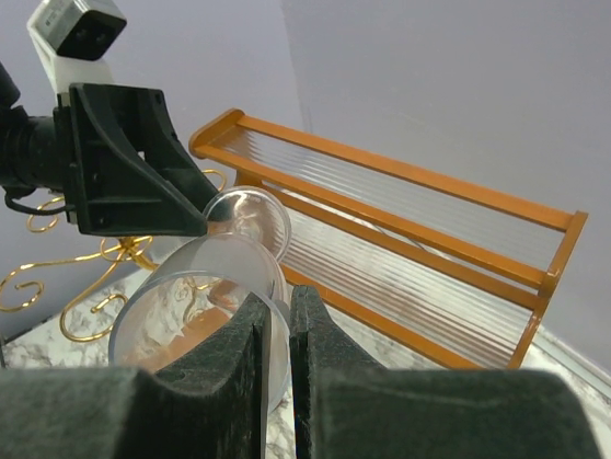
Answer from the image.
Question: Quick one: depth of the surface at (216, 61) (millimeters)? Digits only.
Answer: 799

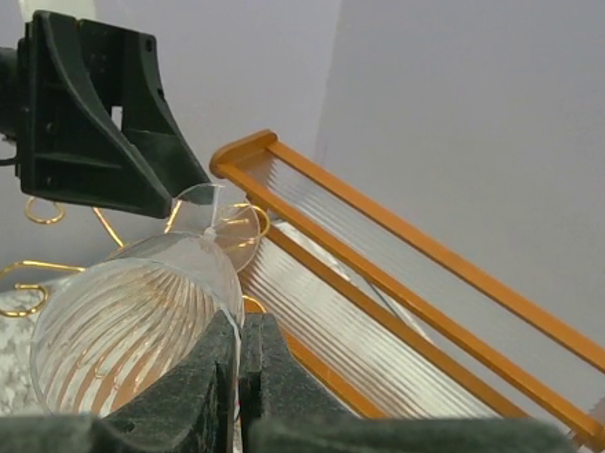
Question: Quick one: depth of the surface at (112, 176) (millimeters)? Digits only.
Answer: 301

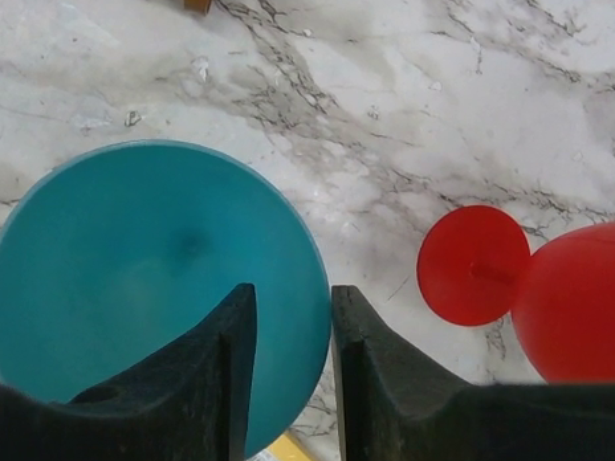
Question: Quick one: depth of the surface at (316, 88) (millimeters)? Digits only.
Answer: 287

